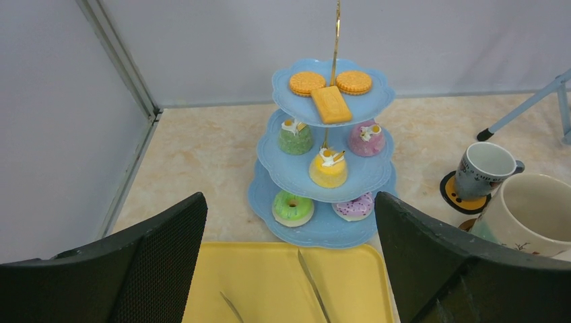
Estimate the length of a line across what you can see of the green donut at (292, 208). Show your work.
True size ~ 6.5 cm
Edge pixels: (273, 201), (312, 214)
Apparent size = sqrt((312 - 273)**2 + (214 - 201)**2) = 41 px
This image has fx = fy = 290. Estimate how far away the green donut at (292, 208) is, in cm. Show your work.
Depth = focal length * true size / apparent size = 290 * 6.5 / 41 = 46.0 cm
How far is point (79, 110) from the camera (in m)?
0.517
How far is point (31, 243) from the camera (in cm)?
41.7
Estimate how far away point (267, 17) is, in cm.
57.4
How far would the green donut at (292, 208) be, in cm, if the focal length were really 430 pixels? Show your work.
Depth = focal length * true size / apparent size = 430 * 6.5 / 41 = 68.2 cm
